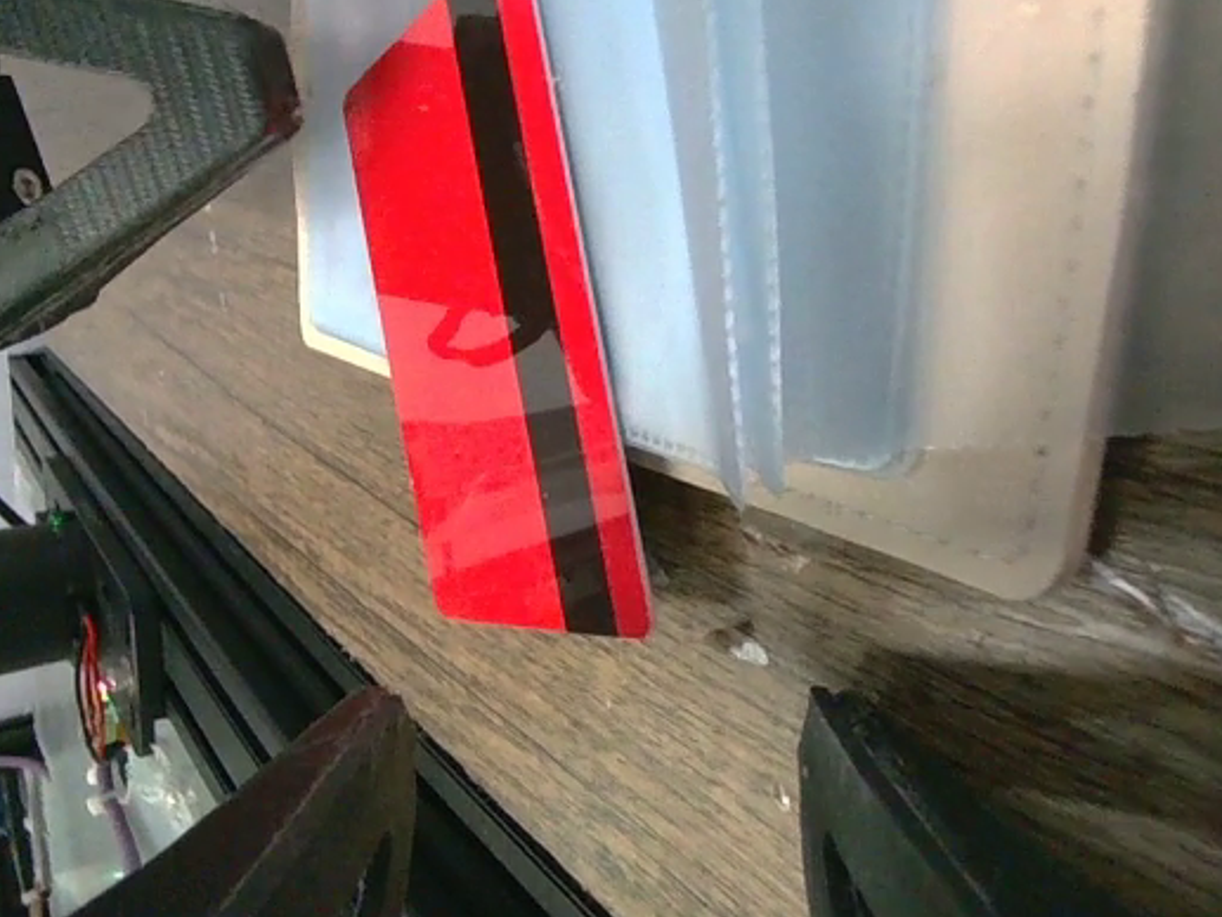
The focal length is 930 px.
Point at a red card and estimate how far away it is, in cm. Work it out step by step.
Pixel: (452, 131)
Opposite edges: (428, 8), (548, 628)
Apparent size = √((548 − 428)² + (628 − 8)²) = 632 px
True size ≈ 8.5 cm
Depth = focal length × true size / apparent size = 930 × 8.5 / 632 = 12.5 cm
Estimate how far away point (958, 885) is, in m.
0.062
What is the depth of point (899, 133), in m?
0.079
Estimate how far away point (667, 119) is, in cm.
9.5
